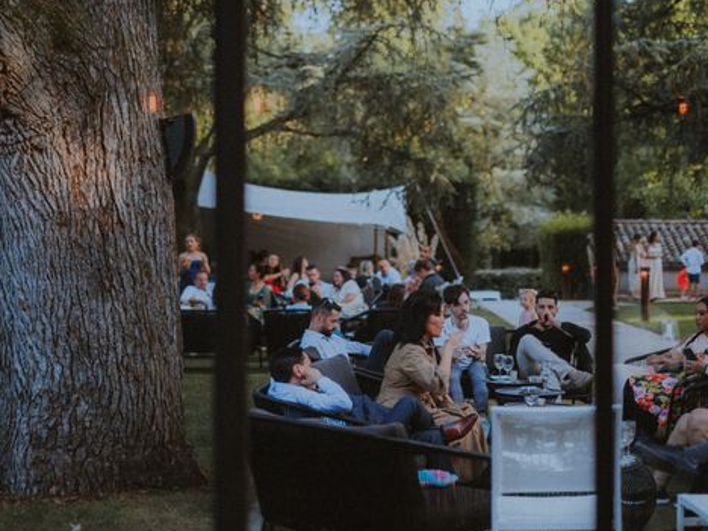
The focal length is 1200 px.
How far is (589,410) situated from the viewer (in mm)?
4676

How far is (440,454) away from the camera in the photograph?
543cm

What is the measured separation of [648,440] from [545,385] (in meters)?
1.23

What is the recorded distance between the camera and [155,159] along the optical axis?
7223mm

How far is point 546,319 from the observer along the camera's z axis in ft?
29.7

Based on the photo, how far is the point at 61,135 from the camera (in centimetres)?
681

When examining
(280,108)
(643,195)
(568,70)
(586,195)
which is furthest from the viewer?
(643,195)

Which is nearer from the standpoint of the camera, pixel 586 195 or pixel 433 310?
pixel 433 310

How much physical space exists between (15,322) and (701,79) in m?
11.3

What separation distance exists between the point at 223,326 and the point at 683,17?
1645 centimetres

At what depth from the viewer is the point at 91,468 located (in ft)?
23.0

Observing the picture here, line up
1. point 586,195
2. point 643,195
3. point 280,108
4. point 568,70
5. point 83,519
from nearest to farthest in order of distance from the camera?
point 83,519 → point 568,70 → point 280,108 → point 586,195 → point 643,195

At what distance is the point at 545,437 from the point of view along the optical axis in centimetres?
473

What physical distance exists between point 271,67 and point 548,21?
40.5 feet

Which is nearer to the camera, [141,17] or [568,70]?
[141,17]

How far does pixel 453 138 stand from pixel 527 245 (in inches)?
637

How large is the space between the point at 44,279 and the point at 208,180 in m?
19.0

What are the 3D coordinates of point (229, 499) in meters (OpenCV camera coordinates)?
(-0.14, 0.26, 1.32)

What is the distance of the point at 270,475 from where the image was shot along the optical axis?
225 inches

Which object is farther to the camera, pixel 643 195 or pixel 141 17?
pixel 643 195

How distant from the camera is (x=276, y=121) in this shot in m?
23.6

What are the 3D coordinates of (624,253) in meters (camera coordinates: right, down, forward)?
(6.42, -0.29, 28.58)

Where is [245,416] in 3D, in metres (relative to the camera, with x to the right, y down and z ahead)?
(-0.12, 0.16, 1.30)
